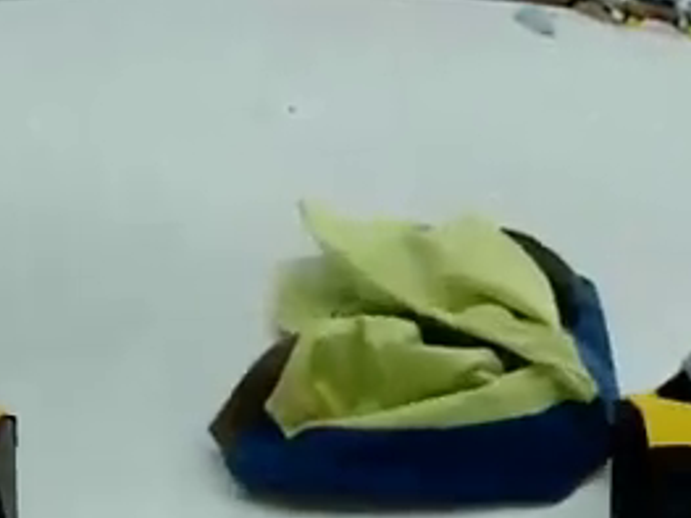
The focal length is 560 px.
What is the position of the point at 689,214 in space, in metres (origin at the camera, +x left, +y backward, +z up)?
(-0.408, -0.570, 0.035)

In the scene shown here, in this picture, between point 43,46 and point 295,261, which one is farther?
point 43,46

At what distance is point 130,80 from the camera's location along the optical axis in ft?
2.099

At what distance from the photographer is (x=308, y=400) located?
0.293 m

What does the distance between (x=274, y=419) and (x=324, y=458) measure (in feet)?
0.114

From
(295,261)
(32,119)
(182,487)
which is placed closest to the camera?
(182,487)

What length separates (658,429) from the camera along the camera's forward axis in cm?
9.2

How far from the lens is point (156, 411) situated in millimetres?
309

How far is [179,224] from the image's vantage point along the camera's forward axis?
0.443 meters

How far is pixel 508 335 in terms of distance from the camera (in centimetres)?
30.2

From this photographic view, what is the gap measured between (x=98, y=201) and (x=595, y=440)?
1.375ft

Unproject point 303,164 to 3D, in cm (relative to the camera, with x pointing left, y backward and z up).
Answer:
(4.1, -54.1, 9.3)

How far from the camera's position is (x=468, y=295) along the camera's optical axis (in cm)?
33.0

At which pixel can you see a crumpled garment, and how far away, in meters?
(416,379), 0.295 meters

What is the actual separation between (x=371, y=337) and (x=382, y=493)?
0.283 feet

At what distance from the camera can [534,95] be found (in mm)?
776

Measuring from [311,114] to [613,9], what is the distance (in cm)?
122.0

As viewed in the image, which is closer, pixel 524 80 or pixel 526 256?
pixel 526 256

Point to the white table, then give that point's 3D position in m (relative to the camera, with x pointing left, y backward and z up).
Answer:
(106,138), at (0.246, -0.527, 0.119)
